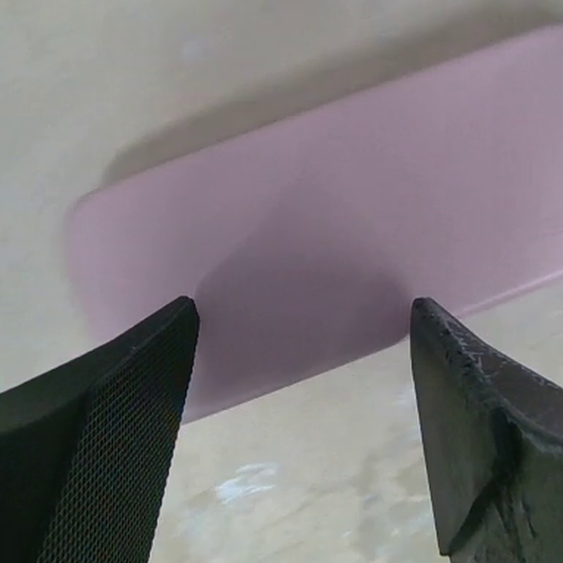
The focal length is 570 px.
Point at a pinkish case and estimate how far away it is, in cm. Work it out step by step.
Location: (490, 174)
Edges: (320, 108), (405, 333)
Size in pixels = √((405 - 320)² + (333 - 108)²) = 241 px
Physical size ≈ 6.4 cm
Depth = focal length · physical size / size in pixels = 570 · 6.4 / 241 = 15.1 cm
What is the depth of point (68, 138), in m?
0.176
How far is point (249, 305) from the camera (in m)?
0.149
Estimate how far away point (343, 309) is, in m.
0.152
